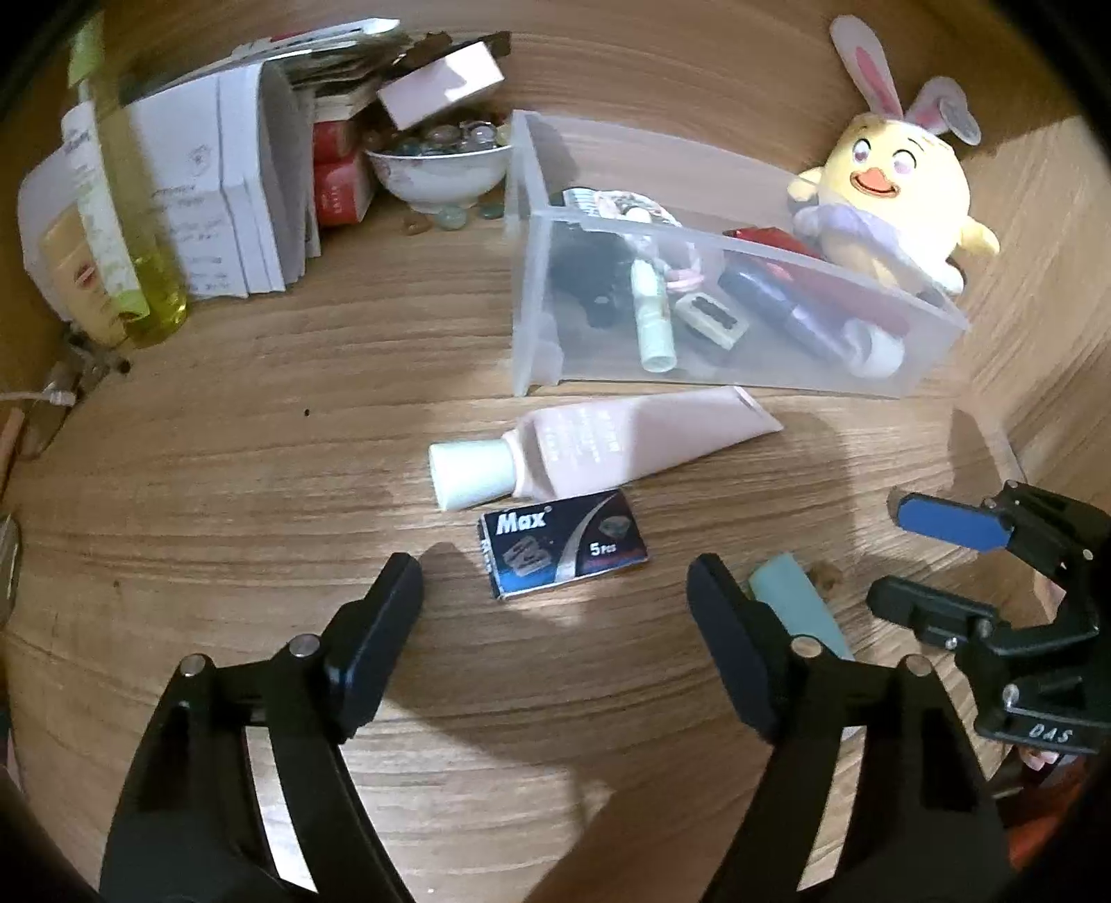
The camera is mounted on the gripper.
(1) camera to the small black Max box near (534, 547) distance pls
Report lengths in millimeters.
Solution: About 125 millimeters.
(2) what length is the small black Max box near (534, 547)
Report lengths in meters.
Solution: About 0.049 meters.
